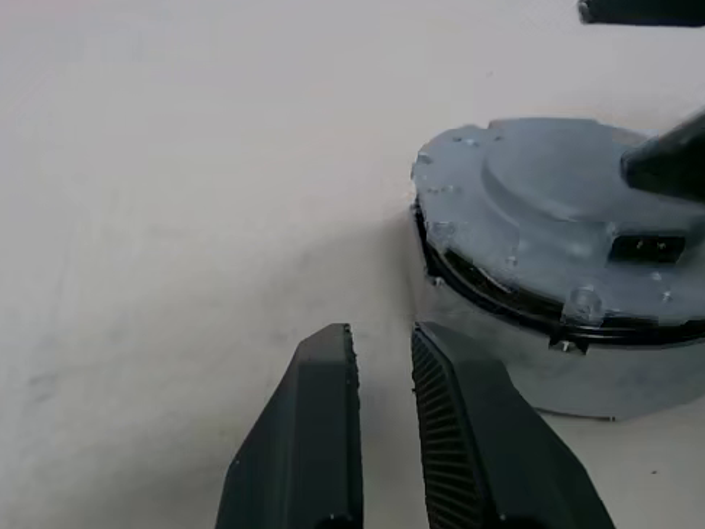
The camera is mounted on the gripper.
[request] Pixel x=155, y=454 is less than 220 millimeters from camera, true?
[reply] yep
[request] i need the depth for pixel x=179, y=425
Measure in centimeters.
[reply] 13.6 centimeters
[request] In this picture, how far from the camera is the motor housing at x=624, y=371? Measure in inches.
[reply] 4.8 inches
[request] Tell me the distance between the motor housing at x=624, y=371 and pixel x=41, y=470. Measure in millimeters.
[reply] 131 millimeters
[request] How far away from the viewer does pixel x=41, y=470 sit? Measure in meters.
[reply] 0.127 meters
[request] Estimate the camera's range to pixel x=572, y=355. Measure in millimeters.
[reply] 120 millimeters
